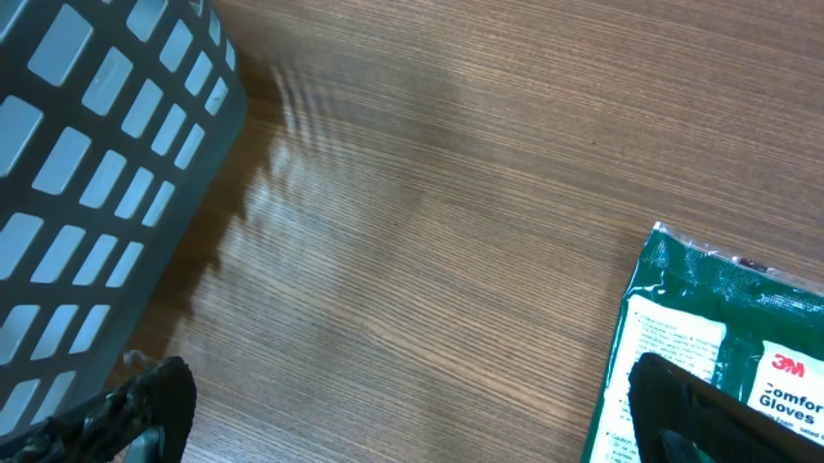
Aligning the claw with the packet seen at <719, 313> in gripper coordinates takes 0.173 metres right and 0.072 metres down.
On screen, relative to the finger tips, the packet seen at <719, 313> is higher.
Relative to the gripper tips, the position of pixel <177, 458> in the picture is lower.
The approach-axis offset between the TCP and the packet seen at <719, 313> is 0.120 metres.
